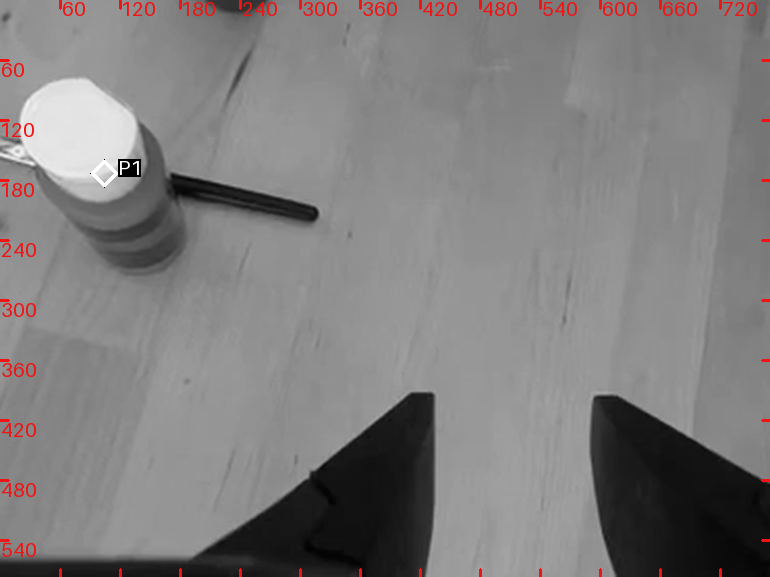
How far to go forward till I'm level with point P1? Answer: 7.5 cm
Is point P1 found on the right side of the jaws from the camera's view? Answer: No
